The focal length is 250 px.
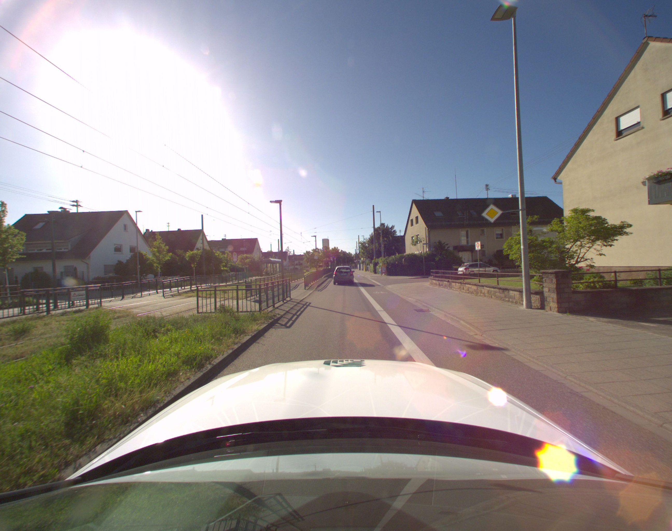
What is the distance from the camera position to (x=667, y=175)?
1010 centimetres

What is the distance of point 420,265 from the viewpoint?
29569 millimetres

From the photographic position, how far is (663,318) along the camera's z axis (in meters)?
5.58

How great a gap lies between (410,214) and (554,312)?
33523 millimetres

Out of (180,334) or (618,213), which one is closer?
(180,334)

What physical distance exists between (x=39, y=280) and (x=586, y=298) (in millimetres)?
39547

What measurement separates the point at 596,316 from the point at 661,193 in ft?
32.4

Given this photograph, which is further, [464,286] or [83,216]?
[83,216]

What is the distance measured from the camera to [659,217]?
1123 cm

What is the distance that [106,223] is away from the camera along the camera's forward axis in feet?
102

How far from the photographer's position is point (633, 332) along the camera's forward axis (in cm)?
463

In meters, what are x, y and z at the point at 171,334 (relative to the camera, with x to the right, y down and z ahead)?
(-3.54, 1.45, 5.25)

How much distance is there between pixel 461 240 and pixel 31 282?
45.6 m

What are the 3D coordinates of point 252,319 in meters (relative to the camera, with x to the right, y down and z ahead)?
(-2.38, 1.47, 6.80)

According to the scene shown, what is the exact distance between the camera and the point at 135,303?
12.8 m

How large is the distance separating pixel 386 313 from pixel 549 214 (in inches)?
1523

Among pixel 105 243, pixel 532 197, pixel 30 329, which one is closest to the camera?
pixel 30 329

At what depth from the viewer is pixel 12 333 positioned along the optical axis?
682cm

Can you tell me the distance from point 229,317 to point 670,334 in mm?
8446

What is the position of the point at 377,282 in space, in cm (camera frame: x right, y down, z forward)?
(331, 161, 2233)

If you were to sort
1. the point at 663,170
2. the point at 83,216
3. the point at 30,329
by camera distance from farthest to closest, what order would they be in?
the point at 83,216 > the point at 663,170 > the point at 30,329

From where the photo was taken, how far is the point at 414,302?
1030 cm

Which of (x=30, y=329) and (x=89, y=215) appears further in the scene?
(x=89, y=215)
